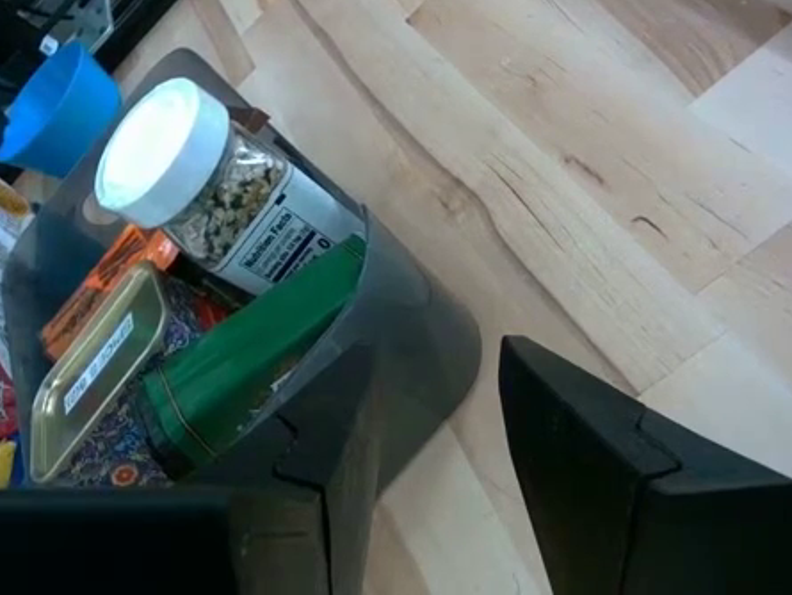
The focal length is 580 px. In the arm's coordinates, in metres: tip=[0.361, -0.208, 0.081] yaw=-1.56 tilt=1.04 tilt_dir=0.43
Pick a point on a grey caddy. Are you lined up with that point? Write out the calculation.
Grey caddy: pixel (399, 355)
Spot straight below the gripper: (597, 461)
Offset right in the image ≈ -0.035 m
Offset up in the image ≈ 0.023 m
Image right, in the arm's axes = (cos(yaw), sin(yaw)) = (cos(-1.56), sin(-1.56)) = (0.011, -1.000)
Image up, in the arm's axes = (-sin(yaw), cos(yaw)) = (1.000, 0.011)
Move = offset right × image right + offset up × image up = -0.035 × (0.011, -1.000) + 0.023 × (1.000, 0.011) = (0.023, 0.035) m
New position = tip + move = (0.361, -0.208) + (0.023, 0.035) = (0.384, -0.173) m
Distance to move = √(0.023² + 0.035²) = 0.042 m
Lined up (within 0.02 m)? 0.042 ≥ 0.02, so no
